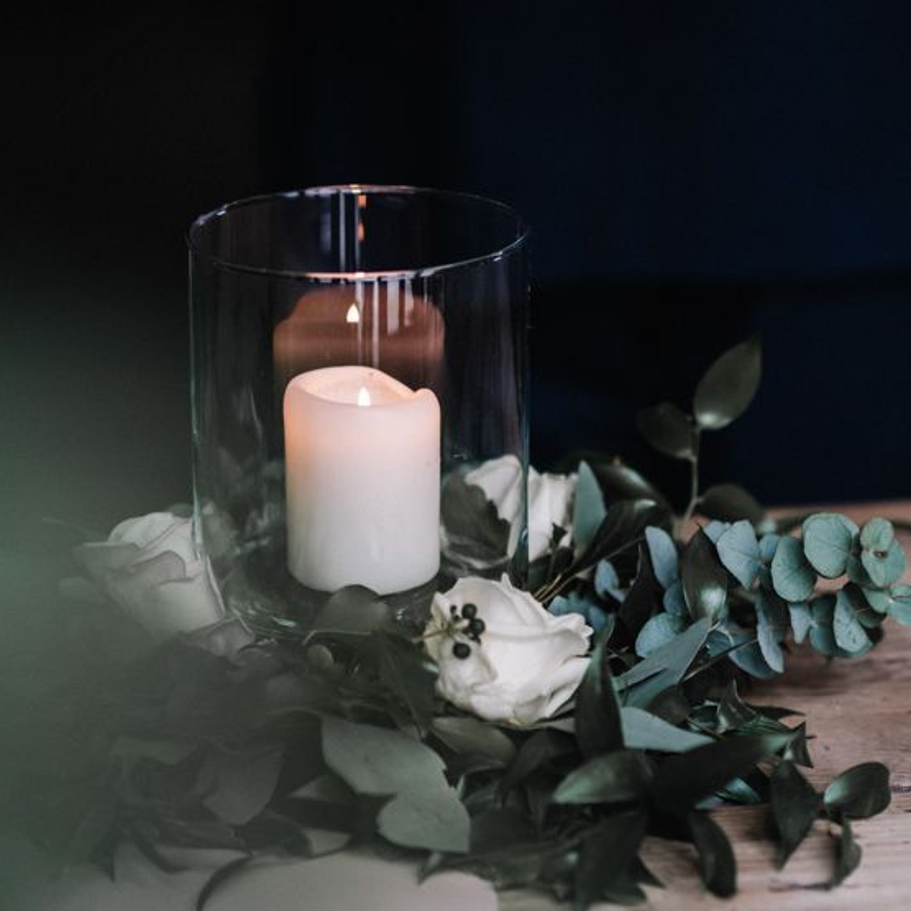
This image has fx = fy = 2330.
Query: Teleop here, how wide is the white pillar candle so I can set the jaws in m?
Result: 0.067
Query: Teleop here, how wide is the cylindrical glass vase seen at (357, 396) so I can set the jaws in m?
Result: 0.148
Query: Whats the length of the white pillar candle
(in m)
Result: 0.099
